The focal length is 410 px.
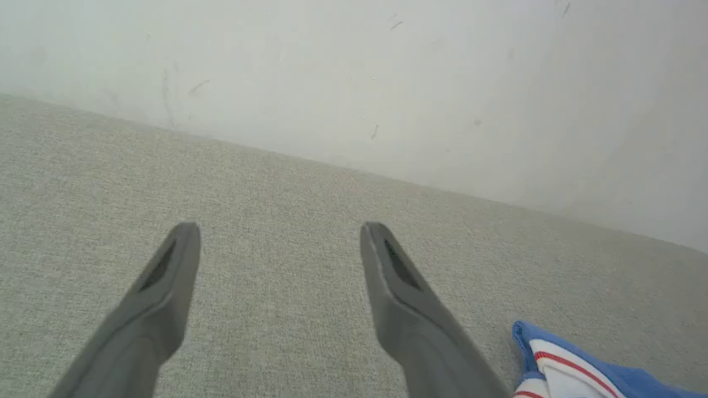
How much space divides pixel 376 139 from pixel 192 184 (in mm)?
307

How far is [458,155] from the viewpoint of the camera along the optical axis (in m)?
0.59

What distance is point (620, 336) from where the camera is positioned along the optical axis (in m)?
0.32

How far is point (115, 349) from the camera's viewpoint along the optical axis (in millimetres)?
65

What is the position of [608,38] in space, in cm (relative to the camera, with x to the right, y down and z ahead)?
(29.8, -18.9, 51.4)

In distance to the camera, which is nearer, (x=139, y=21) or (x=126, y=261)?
(x=126, y=261)

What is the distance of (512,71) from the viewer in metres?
0.52

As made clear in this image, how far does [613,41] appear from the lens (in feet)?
1.70

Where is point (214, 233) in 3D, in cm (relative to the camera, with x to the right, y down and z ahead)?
(-8.7, 2.2, 25.1)

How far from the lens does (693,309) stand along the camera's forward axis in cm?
39.7

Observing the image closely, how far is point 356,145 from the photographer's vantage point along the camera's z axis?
552 millimetres

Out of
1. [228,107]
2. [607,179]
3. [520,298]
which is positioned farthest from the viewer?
[607,179]

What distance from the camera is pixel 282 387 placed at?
0.608 feet

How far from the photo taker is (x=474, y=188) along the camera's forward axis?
24.69 inches

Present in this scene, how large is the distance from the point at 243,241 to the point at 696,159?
0.70m

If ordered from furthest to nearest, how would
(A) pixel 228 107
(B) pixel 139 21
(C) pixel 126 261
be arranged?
(A) pixel 228 107 → (B) pixel 139 21 → (C) pixel 126 261

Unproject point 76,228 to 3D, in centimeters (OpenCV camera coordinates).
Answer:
(-15.6, 1.8, 21.4)

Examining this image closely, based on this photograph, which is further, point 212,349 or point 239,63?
point 239,63

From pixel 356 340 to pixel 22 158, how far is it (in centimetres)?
24.8

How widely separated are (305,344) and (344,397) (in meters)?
0.03

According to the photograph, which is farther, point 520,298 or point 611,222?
point 611,222

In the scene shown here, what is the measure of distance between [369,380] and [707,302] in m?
0.38

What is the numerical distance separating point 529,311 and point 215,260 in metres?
0.21
